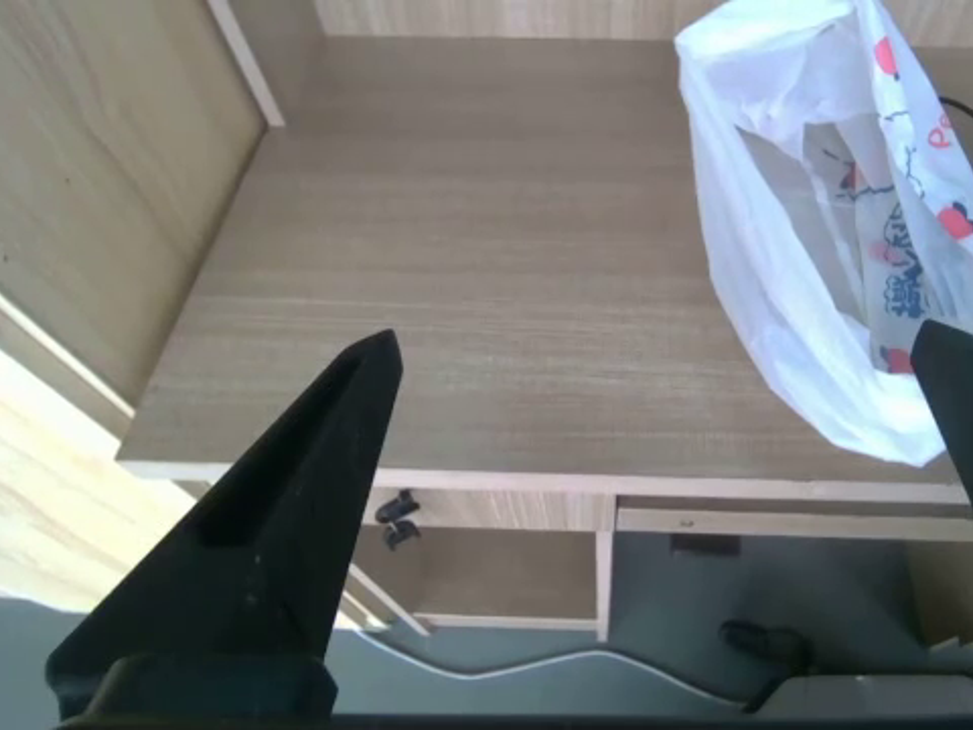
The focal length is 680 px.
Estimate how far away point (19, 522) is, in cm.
63.6
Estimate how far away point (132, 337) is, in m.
0.45
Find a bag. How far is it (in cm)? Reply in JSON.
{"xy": [856, 244], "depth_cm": 50.9}
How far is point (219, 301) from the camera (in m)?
0.48
